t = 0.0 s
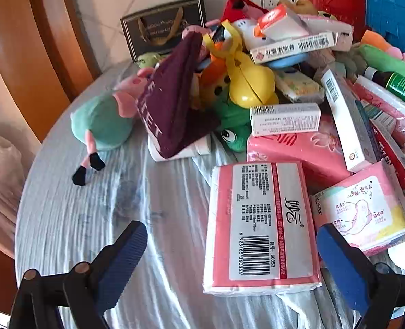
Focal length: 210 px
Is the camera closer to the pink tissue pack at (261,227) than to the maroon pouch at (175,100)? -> yep
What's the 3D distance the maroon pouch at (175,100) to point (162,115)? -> 2.7 cm
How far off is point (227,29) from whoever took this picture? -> 30.4 cm
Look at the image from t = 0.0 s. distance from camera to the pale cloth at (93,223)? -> 27.3 cm
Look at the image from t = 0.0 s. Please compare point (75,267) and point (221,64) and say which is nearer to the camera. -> point (75,267)
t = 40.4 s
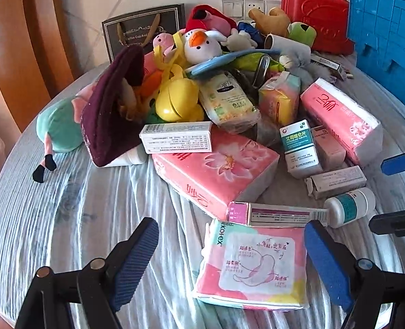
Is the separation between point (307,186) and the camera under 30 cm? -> yep
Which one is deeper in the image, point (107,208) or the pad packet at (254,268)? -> point (107,208)
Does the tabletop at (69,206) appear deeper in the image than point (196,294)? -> yep
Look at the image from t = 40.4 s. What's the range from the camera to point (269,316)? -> 14.4 cm
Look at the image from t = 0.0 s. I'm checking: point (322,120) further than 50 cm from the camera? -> nope
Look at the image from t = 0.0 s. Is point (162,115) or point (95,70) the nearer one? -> point (162,115)
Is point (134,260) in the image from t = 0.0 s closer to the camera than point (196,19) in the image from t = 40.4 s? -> yep
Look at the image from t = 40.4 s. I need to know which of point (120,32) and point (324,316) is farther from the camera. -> point (120,32)
